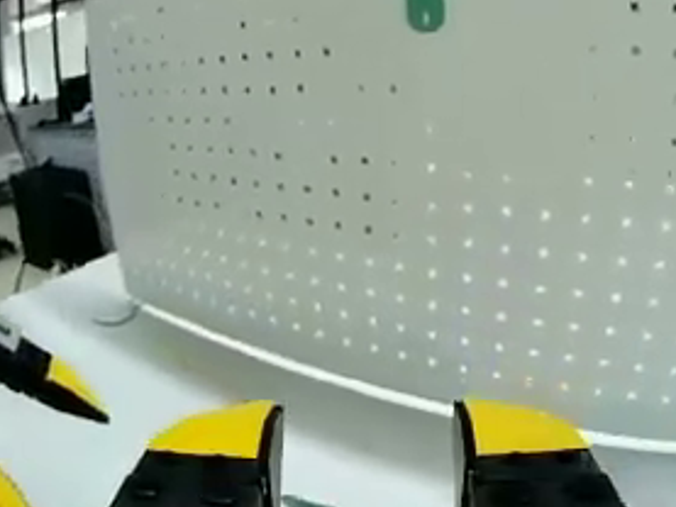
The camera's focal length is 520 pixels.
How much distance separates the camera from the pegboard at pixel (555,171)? Approx. 28.9 centimetres.
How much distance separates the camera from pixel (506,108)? Approx. 29.0 centimetres.
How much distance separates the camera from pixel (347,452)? Approx. 37.3 centimetres.
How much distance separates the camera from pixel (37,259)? Approx. 254.2 centimetres.
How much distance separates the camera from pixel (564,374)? Approx. 33.7 centimetres.
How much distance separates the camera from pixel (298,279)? Approx. 43.3 centimetres.
